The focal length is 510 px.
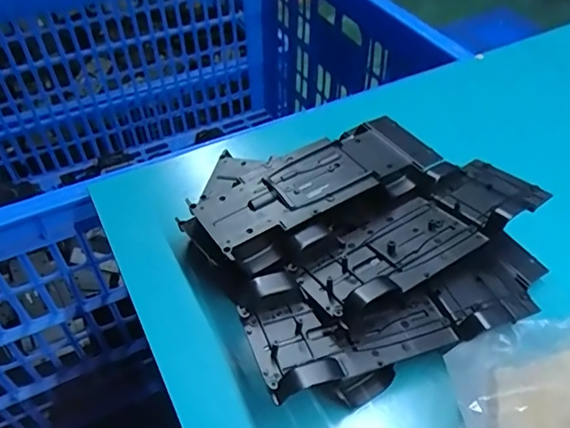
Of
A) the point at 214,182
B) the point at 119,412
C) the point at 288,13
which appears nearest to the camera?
the point at 214,182

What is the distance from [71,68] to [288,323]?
0.86 meters

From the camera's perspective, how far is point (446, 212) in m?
0.39

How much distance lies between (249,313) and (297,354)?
4.0 centimetres

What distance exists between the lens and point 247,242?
1.161 feet

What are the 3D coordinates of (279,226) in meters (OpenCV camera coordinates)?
(-0.003, 0.008, 0.356)

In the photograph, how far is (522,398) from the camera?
0.950ft

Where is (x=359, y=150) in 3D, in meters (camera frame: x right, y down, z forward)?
(0.061, -0.052, 0.420)

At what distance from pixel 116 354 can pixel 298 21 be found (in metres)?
0.64

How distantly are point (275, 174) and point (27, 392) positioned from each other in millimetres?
482

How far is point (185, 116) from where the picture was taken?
3.849ft

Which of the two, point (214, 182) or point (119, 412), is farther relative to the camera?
point (119, 412)

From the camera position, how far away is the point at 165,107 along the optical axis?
1142 mm

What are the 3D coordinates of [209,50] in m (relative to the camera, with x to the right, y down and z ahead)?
(-0.157, -0.343, 1.077)

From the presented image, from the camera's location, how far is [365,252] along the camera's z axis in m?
0.36

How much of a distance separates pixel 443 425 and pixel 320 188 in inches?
7.28

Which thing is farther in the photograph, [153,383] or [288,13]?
[288,13]

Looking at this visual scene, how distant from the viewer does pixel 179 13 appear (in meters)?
0.97

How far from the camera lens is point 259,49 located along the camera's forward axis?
1118 millimetres

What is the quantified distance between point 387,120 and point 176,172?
0.19 metres

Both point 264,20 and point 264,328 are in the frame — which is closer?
point 264,328

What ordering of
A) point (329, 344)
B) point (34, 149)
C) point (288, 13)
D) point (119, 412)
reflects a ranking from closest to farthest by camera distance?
1. point (329, 344)
2. point (119, 412)
3. point (288, 13)
4. point (34, 149)

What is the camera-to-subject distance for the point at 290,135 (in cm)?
53.2
